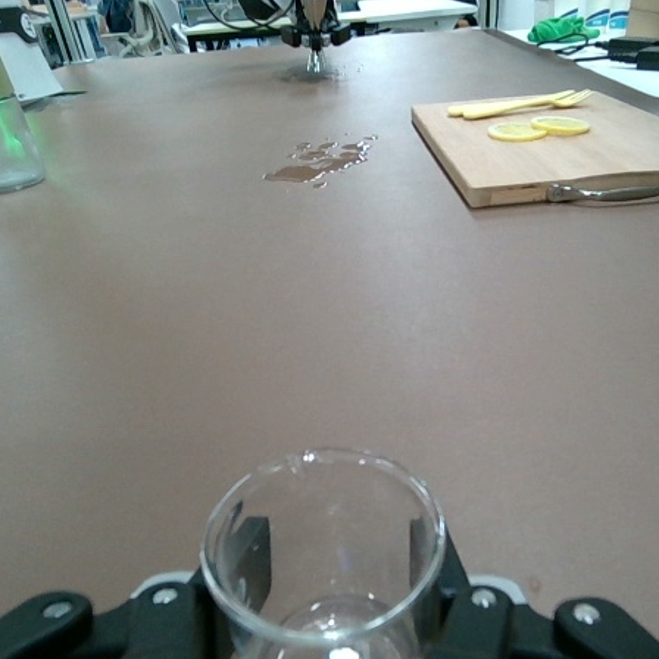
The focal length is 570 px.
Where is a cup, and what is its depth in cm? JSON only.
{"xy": [324, 547], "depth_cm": 16.1}
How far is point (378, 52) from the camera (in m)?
1.304
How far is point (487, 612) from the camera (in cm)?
11.0
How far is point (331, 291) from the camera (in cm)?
34.3
